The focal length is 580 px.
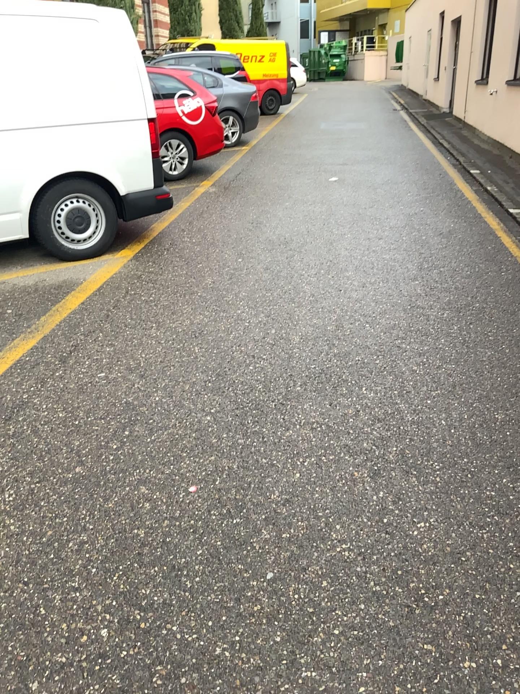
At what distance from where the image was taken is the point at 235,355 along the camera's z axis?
3295 millimetres

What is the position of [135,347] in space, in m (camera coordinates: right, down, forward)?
(-0.73, 0.04, 3.39)

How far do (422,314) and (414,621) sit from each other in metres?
2.39

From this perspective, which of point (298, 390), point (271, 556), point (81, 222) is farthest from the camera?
point (81, 222)

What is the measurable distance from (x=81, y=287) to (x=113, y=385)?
5.09ft

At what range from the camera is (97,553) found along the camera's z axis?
6.42ft

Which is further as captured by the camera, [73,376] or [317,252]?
[317,252]

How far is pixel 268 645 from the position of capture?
1.65 m

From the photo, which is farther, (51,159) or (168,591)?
(51,159)

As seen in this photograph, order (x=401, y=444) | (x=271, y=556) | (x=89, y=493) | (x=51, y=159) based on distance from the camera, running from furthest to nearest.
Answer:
(x=51, y=159) → (x=401, y=444) → (x=89, y=493) → (x=271, y=556)

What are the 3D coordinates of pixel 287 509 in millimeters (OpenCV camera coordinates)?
(105, 635, 2152)

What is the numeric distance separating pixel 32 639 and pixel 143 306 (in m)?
2.53

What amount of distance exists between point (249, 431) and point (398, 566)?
0.94m

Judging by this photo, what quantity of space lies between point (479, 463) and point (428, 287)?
2.06m

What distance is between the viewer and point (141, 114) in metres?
4.73

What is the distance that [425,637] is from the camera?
5.48ft

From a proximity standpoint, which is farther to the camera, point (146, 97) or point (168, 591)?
point (146, 97)

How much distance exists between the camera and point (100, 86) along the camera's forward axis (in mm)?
4461

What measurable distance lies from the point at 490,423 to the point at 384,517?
0.87 meters

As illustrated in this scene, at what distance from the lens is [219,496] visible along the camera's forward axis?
2.23 meters

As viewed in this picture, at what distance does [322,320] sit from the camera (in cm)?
374

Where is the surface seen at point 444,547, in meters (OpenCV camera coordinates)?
(0.63, 0.71, 1.97)

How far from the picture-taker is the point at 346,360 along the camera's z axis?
324 centimetres
